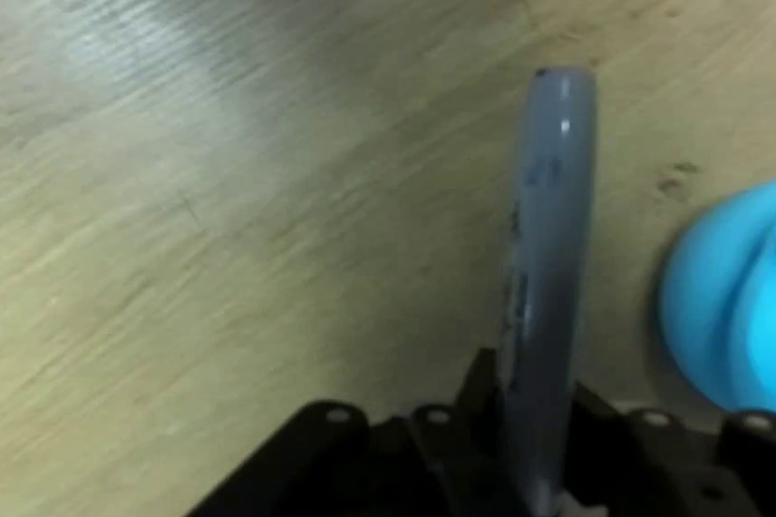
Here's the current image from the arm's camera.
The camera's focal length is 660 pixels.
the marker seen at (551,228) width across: 13 millimeters.
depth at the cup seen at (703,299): 250 millimeters.
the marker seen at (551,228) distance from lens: 116 millimeters.
